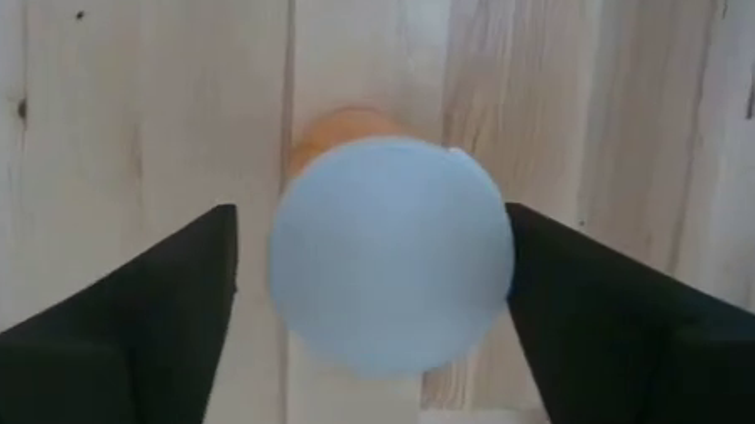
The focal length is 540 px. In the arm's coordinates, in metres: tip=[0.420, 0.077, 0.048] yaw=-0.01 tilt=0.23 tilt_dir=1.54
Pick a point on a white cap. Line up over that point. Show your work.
White cap: pixel (391, 253)
Where the gripper would land: (366, 229)
Error right in the image ≈ 0.002 m
Error up in the image ≈ 0.003 m
Image right, in the arm's axes = (cos(yaw), sin(yaw)) = (cos(-0.01), sin(-0.01)) = (1.000, -0.010)
Image up, in the arm's axes = (-sin(yaw), cos(yaw)) = (0.010, 1.000)
Move = error right × image right + error up × image up = 0.002 × (1.000, -0.010) + 0.003 × (0.010, 1.000) = (0.002, 0.003) m
New position = tip + move = (0.420, 0.077) + (0.002, 0.003) = (0.422, 0.080) m
Distance to move = √(0.002² + 0.003²) = 0.004 m
Already lined up (within 0.02 m)? 0.004 < 0.02, so yes
